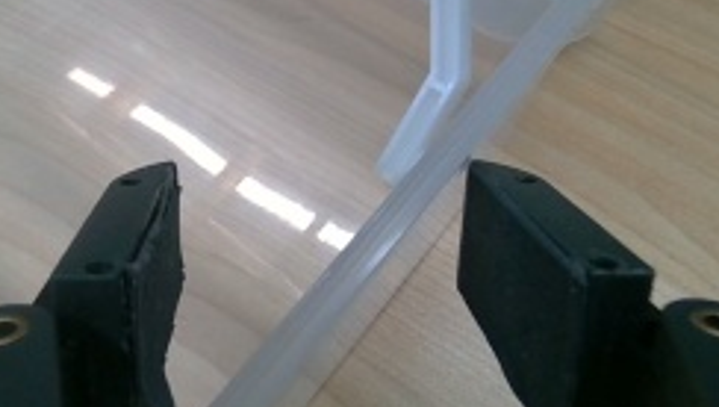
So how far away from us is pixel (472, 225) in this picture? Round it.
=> 4 inches, roughly.
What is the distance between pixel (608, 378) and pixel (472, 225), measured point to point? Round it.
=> Estimated: 1 inch.
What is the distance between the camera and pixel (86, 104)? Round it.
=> 8 inches or so.
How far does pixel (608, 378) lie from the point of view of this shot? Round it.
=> Its depth is about 3 inches.
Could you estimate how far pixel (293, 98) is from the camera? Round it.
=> It's about 9 inches away.
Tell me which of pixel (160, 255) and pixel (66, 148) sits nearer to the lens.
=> Pixel (160, 255) is closer to the camera.
